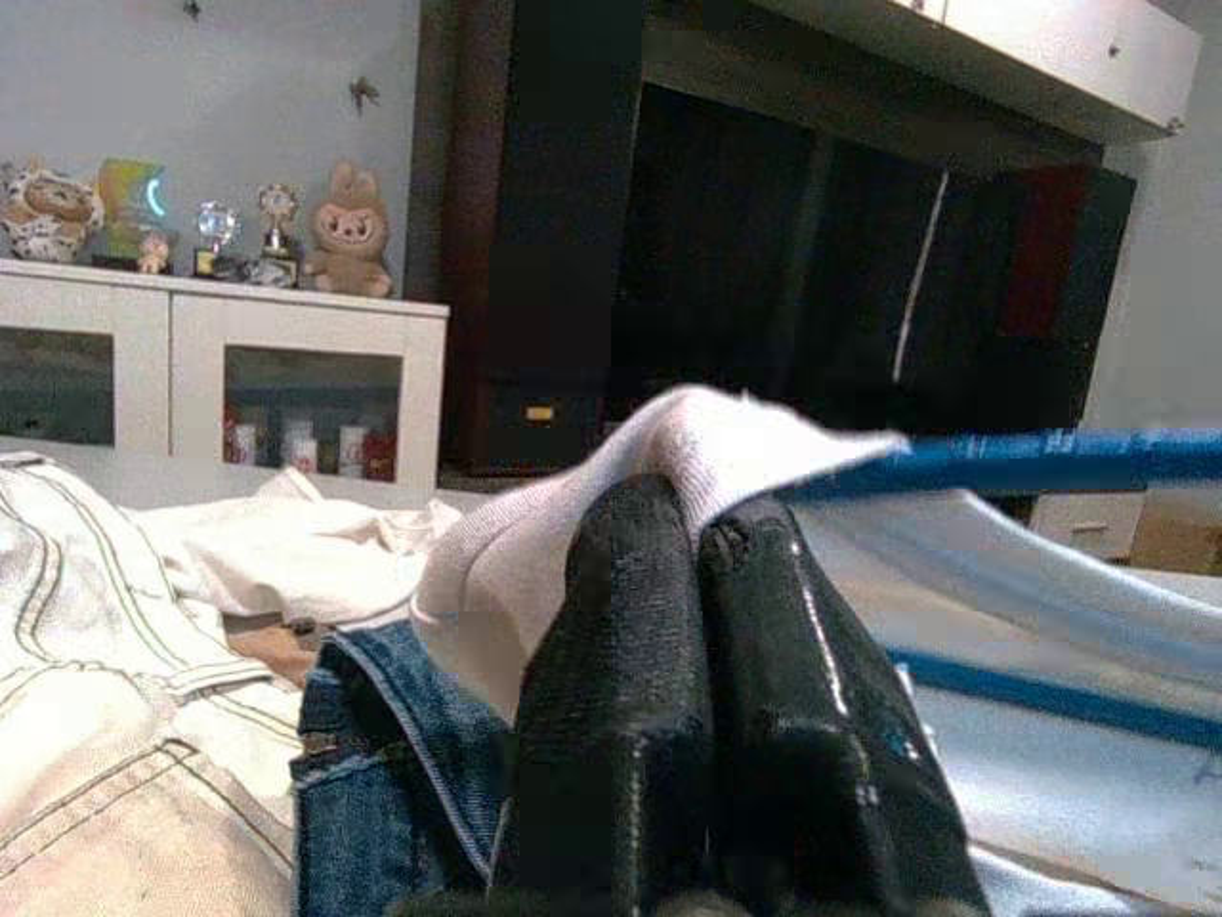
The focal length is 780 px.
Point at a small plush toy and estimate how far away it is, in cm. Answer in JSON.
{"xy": [350, 220], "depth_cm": 142.0}
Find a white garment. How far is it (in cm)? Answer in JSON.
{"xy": [489, 597], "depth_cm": 12.5}
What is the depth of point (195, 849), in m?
0.17
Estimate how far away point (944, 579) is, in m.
0.12
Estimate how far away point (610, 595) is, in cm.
6.7
